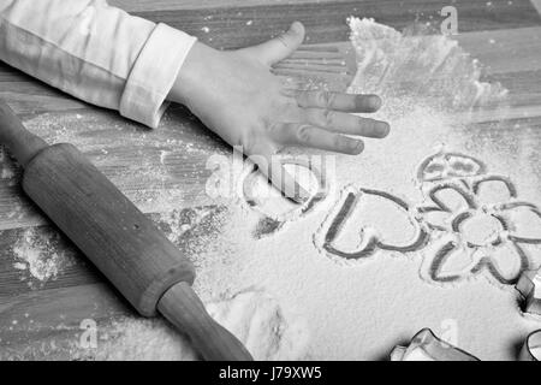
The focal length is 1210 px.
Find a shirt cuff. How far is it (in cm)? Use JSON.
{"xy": [154, 75], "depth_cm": 81.3}
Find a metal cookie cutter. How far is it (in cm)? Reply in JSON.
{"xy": [429, 349], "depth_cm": 69.5}
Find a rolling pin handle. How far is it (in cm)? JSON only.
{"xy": [200, 325], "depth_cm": 68.6}
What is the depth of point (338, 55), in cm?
88.8
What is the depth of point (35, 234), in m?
0.753
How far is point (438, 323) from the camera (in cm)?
72.4
